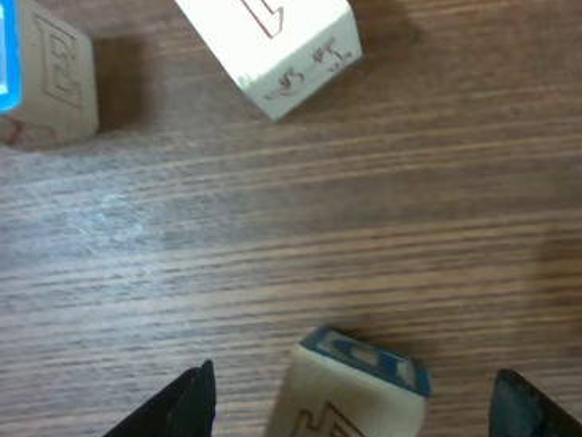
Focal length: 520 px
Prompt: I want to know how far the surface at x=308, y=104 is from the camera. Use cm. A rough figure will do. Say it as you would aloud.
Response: fourteen centimetres

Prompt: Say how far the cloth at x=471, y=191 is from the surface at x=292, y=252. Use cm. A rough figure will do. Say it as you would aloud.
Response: cloth not visible

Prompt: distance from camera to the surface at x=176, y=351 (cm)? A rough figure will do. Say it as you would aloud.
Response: fifteen centimetres

